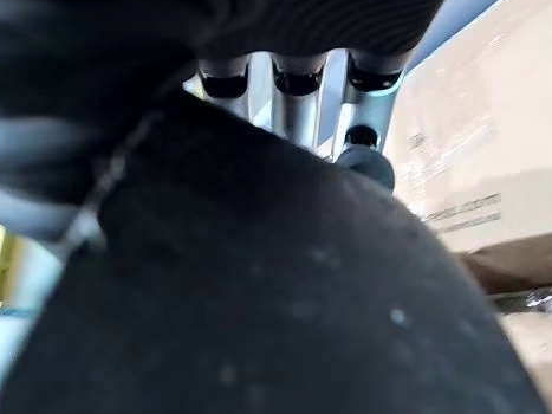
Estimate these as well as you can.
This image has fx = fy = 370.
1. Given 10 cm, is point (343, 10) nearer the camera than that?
yes
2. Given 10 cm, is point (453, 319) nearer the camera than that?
yes
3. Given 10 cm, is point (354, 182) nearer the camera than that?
yes
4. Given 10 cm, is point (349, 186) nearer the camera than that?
yes
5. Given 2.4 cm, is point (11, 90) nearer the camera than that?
no
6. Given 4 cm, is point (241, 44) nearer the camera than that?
no
